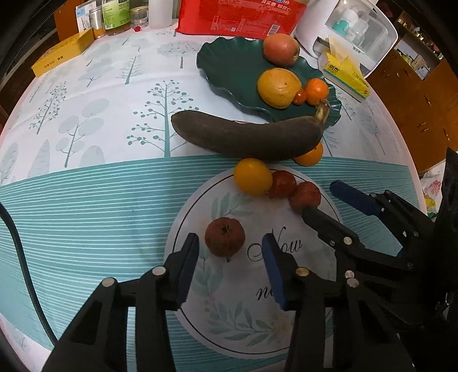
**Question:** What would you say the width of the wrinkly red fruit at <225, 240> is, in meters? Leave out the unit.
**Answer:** 0.032

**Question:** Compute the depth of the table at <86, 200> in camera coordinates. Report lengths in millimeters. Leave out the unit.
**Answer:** 133

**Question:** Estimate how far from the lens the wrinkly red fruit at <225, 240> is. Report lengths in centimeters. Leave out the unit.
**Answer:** 12.6

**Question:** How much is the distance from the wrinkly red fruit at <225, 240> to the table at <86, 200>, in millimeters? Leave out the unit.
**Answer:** 141

